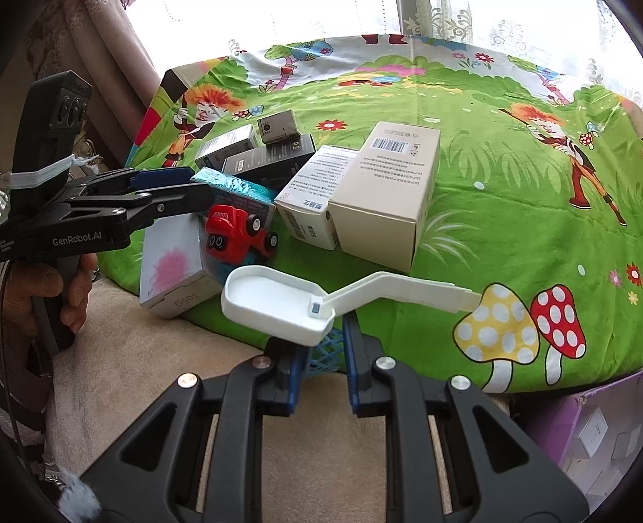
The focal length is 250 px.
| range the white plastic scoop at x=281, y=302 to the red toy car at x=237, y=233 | 69 millimetres |
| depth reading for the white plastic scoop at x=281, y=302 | 98 millimetres |
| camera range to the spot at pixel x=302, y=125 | 295 millimetres |
